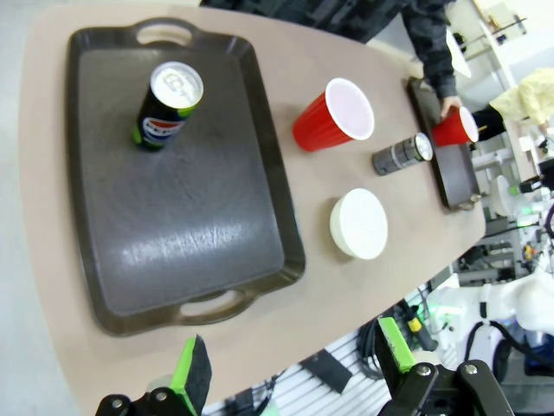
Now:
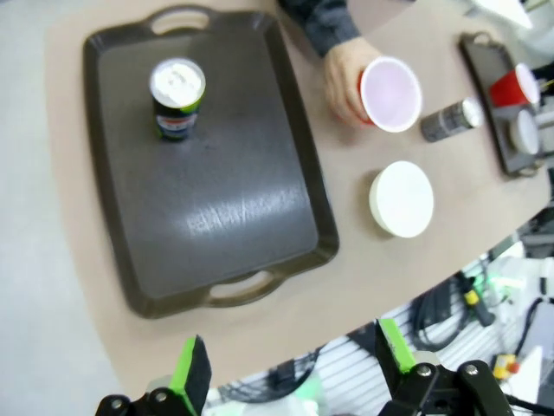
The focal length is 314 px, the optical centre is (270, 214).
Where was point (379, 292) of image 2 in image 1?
[340, 313]
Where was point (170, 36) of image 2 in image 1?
[152, 48]
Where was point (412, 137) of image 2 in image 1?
[365, 170]
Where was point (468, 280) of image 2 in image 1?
[411, 308]
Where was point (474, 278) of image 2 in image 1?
[417, 307]
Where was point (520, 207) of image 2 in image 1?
[460, 237]
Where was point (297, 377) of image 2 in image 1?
[255, 406]
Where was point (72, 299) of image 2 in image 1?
[29, 312]
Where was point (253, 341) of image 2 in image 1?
[222, 364]
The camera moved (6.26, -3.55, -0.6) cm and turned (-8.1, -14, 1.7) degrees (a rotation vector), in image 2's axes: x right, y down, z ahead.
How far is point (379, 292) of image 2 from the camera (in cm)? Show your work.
Match in image 1: (340, 313)
Lens distortion: too large to triangulate
Estimated depth ~ 47.8 cm
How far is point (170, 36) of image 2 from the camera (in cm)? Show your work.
Match in image 1: (152, 48)
Lens distortion: too large to triangulate
Estimated depth ~ 38.7 cm
